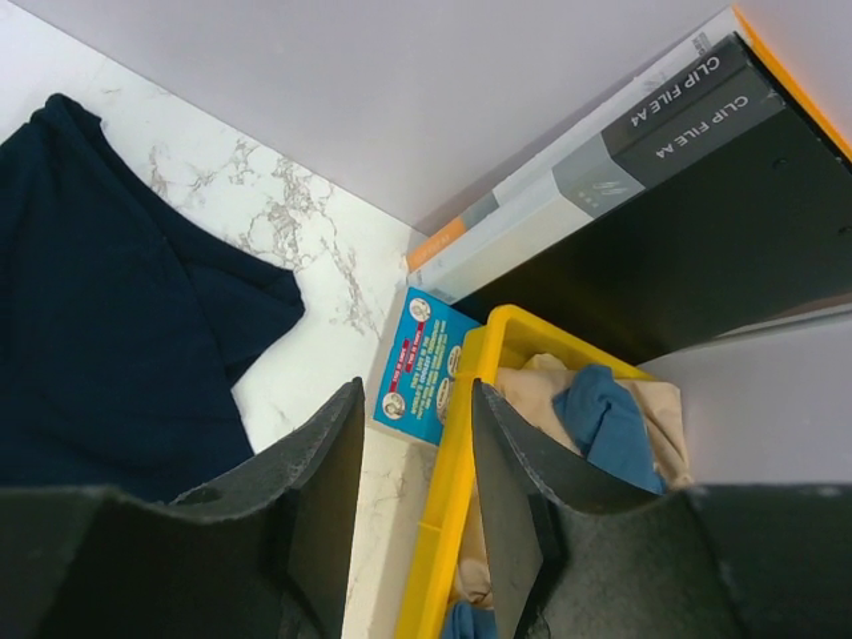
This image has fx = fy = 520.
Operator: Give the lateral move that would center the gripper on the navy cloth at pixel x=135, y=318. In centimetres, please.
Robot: About 19.2 centimetres to the left, I think.
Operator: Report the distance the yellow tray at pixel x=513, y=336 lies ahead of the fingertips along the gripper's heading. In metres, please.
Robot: The yellow tray at pixel x=513, y=336 is 0.200 metres ahead.
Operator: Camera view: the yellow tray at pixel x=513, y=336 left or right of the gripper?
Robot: The answer is right.
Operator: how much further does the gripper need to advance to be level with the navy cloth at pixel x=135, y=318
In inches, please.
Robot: Roughly 5.8 inches ahead of the tips.
